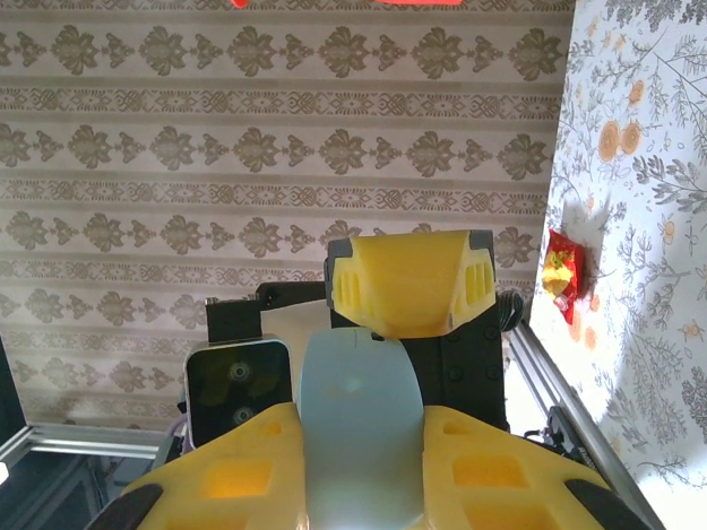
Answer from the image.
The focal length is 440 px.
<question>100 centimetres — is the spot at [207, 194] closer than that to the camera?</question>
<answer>yep</answer>
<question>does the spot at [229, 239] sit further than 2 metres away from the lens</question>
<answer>nope</answer>
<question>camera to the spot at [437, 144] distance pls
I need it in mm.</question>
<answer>664 millimetres</answer>
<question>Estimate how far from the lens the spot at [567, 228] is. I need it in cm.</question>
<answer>52.9 centimetres</answer>
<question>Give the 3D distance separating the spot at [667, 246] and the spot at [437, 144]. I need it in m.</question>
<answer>0.388 metres</answer>
